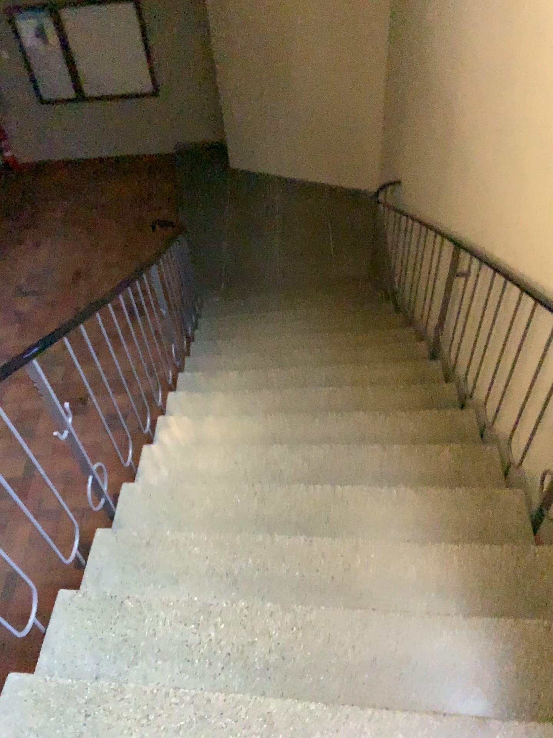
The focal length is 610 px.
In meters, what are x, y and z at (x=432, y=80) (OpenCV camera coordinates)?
(1.01, -1.80, 3.93)

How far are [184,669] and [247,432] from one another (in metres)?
1.43

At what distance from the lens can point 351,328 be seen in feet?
14.4

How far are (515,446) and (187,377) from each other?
200 cm

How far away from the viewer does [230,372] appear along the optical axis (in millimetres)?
3830

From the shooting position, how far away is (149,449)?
289cm

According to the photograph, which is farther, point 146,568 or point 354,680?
point 146,568

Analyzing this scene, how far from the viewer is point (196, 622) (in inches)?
72.7

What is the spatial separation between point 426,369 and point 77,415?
2.15 metres

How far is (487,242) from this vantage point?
118 inches

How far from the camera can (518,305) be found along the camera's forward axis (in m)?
2.54

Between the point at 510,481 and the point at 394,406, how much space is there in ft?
2.62

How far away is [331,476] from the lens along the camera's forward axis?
2598 millimetres

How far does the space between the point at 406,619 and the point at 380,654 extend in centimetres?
14

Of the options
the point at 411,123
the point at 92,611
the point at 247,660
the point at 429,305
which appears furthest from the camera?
the point at 411,123

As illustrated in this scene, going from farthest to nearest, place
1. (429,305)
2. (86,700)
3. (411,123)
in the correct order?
(411,123) > (429,305) > (86,700)

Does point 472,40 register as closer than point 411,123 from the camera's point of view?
Yes

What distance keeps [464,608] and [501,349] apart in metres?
1.32

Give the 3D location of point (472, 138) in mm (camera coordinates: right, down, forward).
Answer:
(1007, -1138, 3129)

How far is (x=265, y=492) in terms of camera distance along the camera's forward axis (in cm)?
251

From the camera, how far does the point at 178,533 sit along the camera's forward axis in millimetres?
2271

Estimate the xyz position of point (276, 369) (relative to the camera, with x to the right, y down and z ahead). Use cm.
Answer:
(1, 5, 382)
